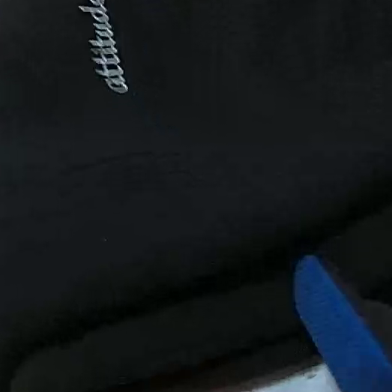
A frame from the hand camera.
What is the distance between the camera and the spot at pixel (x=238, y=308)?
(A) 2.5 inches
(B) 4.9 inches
(B)
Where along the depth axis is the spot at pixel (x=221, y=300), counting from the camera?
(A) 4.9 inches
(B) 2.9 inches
(A)
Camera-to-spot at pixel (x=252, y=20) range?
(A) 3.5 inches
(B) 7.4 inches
(B)
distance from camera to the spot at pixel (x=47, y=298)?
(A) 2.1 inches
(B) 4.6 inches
(B)
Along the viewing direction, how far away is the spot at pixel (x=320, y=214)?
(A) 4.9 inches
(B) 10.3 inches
(A)
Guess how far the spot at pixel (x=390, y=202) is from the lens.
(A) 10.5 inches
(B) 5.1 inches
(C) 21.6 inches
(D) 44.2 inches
(B)
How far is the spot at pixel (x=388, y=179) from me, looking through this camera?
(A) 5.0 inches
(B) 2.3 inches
(A)
